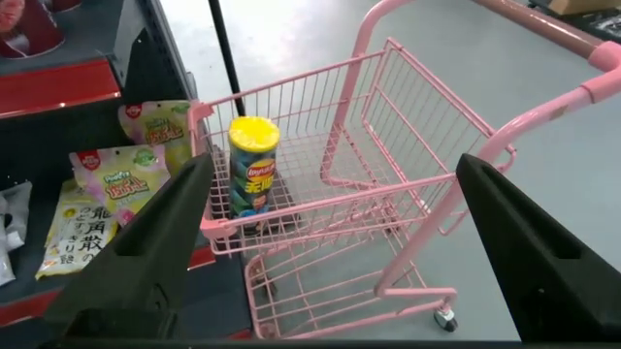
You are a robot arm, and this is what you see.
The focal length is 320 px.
1. Given the cart at column 604, row 86 and the point at column 551, row 161, return the one closer to the camera.
A: the point at column 551, row 161
B: the cart at column 604, row 86
B
2. Identify whichever of the point at column 259, row 45 and the point at column 36, row 110 lies farther from the camera.
A: the point at column 36, row 110
B: the point at column 259, row 45
B
3. Can you tell if the yellow-lidded can at column 251, row 170 is more than 30 centimetres away from the camera?
A: No
B: Yes
B
4. How far into the scene is the point at column 445, row 208, counting from the camera?
A: 32.3 centimetres
B: 51.7 centimetres
C: 82.8 centimetres
D: 132.5 centimetres
B
5. Which one is more in the foreground, the point at column 24, row 31 or the point at column 53, row 214?
A: the point at column 53, row 214
B: the point at column 24, row 31
B
6. Quick one: depth of the point at column 524, row 60?
A: 438.8 centimetres
B: 906.0 centimetres
C: 212.5 centimetres
C
7. What's the length of the vector from the cart at column 604, row 86 to the yellow-lidded can at column 251, row 170?
A: 45.1 centimetres
B: 28.0 centimetres
A
